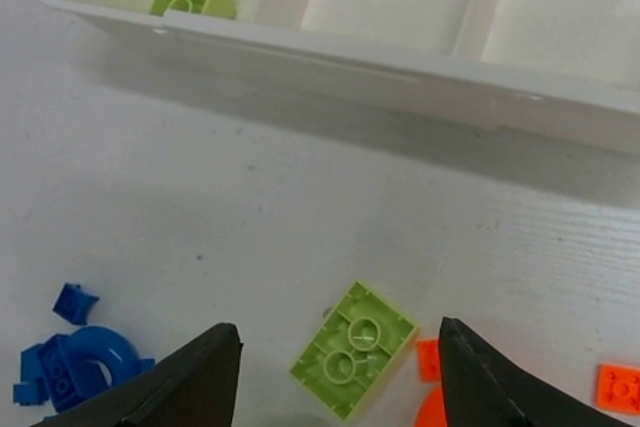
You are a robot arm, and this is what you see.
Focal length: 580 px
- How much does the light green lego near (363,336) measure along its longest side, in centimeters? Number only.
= 4.6
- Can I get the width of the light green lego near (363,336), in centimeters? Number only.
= 3.0
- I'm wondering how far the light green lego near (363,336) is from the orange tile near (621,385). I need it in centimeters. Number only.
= 9.6
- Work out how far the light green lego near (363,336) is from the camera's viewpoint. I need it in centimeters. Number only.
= 22.3
